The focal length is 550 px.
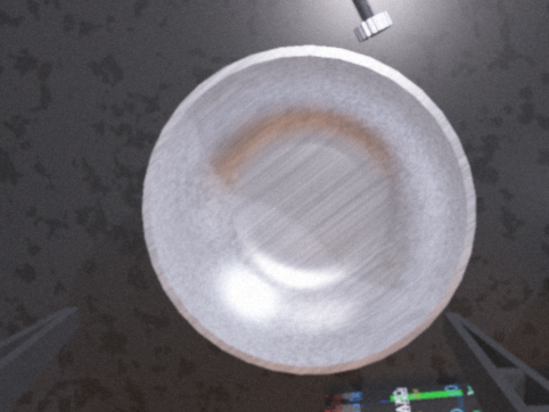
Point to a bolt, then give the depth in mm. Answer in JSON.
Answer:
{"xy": [361, 3], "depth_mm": 205}

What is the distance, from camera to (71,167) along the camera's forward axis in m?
0.24

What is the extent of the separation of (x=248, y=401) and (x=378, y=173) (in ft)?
0.39

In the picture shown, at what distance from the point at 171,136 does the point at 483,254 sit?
135mm

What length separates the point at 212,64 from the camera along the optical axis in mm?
225

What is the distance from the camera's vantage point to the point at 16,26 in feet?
0.76

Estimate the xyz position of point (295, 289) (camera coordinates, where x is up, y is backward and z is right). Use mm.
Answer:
(-35, -230, 9)

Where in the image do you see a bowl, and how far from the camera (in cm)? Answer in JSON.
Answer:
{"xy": [309, 209], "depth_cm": 22.7}

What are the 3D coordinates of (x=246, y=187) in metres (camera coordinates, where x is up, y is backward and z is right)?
(0.008, -0.228, -0.012)

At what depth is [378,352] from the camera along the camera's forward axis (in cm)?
20.2

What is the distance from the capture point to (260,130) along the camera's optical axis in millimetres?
220

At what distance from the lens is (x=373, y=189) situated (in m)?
0.22

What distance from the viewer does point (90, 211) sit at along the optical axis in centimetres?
24.2

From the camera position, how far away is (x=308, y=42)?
0.717ft
